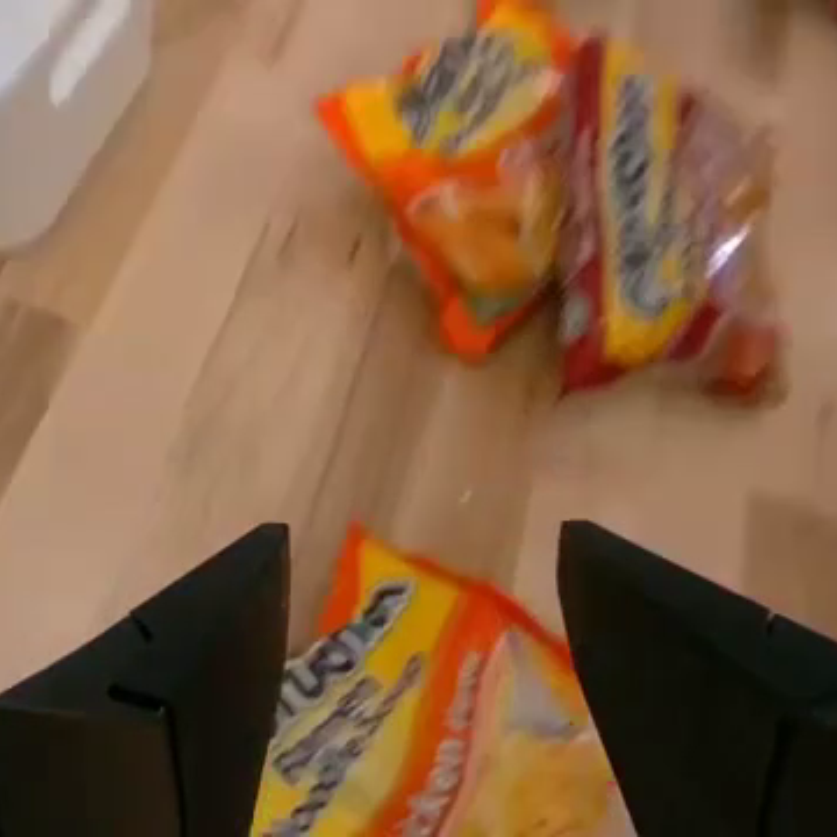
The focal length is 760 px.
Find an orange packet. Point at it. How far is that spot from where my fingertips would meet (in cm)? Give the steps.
Where the fingertips would meet: pixel (423, 558), depth ≈ 11.0 cm
Orange packet: pixel (447, 129), depth ≈ 29.0 cm
Forward = object depth − fingertip depth = 29.0 − 11.0 = 18.0 cm
Right of the fingertips ≈ 2.6 cm
Down from the fingertips ≈ -13.4 cm
Distance = √(forward² + right² + down²) = √(18.0² + 2.6² + (-13.4)²) = 22.6 cm
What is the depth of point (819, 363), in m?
0.333
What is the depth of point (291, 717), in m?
0.212
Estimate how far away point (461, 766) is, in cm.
21.5
